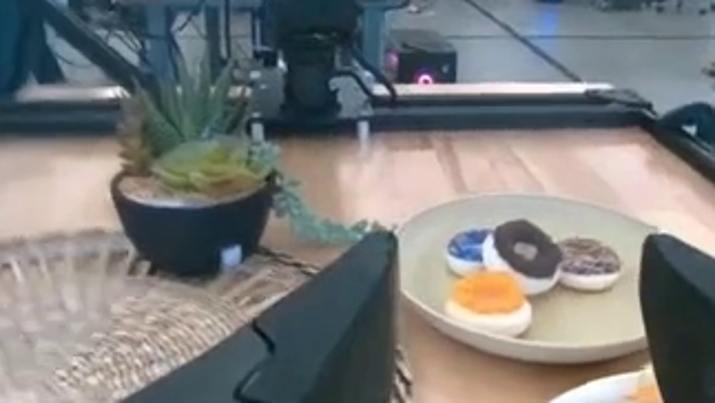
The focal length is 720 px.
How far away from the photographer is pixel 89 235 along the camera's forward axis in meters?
0.53

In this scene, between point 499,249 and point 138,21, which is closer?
point 499,249

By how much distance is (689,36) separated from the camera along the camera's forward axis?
4505 millimetres

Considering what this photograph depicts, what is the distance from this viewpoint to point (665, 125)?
0.73 metres

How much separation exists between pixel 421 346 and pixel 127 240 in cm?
23.3

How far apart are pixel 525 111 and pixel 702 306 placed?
72.8cm

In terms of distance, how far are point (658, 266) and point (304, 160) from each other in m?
0.60

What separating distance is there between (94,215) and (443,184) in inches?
11.10

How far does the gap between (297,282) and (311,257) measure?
3.9 cm

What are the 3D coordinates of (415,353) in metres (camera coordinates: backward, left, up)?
(-0.405, -0.033, -0.084)

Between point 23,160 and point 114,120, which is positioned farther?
point 114,120

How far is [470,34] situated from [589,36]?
2.844 ft

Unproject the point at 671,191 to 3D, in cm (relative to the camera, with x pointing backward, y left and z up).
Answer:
(-61.0, -27.9, 0.8)

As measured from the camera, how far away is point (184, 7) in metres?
1.95

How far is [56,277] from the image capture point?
48.0 centimetres

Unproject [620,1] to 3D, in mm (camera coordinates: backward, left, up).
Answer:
(-4785, -1841, 1400)

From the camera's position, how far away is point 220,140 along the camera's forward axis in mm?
477

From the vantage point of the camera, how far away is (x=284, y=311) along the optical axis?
80mm

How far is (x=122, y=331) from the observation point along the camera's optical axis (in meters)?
0.43

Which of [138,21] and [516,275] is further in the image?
[138,21]

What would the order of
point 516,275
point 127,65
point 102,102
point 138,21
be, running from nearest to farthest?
point 516,275 → point 127,65 → point 102,102 → point 138,21

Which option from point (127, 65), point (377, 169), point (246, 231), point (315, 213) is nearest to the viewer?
point (246, 231)

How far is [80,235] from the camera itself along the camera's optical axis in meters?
0.53
